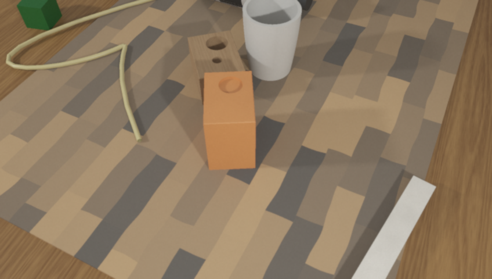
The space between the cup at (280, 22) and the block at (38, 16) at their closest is 257 mm.
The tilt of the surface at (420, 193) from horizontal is 0 deg.
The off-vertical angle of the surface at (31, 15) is 0 deg.
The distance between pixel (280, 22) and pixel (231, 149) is 175 mm.
